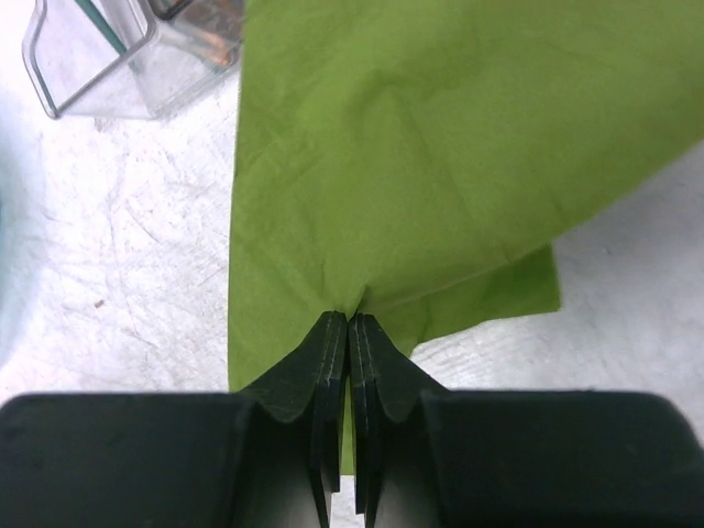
Query: Please verify whether the lens is less than 470 millimeters from the spot at (622,151). True or false?
Result: True
Query: So how far away from us is the spot at (509,381) in this picture? Use millimetres. No need to be exact. Reply in plain English.
Result: In camera coordinates, the spot at (509,381) has a depth of 226 millimeters.
Query: If I drew a straight line from the spot at (622,151) to the spot at (571,360), how long would it be? Use millimetres. No need to be exact. Reply in plain English.
Result: A straight line from the spot at (622,151) to the spot at (571,360) would be 101 millimeters long.
Query: I'm trying to tell which is farther from the camera, the spot at (684,79) or the spot at (571,360). Reply in plain English.
Result: In this photo, of the spot at (684,79) and the spot at (571,360), the more distant one is the spot at (571,360).
